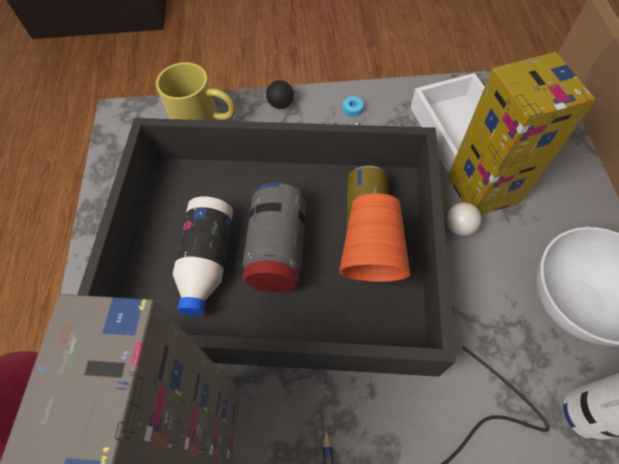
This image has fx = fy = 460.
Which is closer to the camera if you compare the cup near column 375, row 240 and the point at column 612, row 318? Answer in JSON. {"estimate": "cup near column 375, row 240"}
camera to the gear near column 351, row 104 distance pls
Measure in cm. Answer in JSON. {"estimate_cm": 71}
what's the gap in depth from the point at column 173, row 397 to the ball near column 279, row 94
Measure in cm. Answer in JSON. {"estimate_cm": 39}
